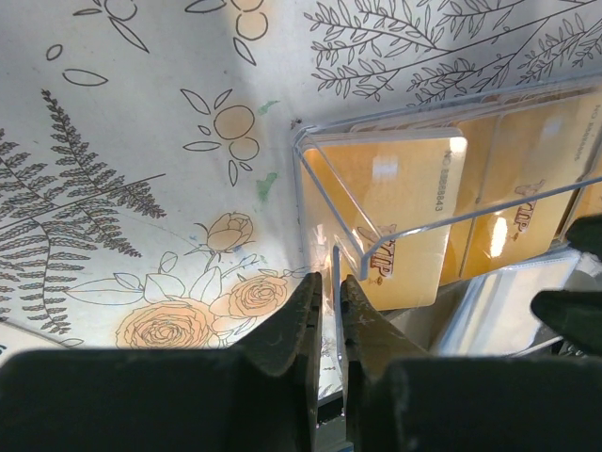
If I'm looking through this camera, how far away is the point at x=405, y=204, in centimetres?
14.4cm
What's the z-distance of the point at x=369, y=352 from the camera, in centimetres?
7.5cm
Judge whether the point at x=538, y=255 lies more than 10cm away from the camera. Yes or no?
yes
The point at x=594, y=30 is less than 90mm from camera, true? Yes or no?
no
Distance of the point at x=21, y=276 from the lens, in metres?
0.141m
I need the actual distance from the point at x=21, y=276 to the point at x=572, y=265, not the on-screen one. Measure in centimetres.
27.5cm
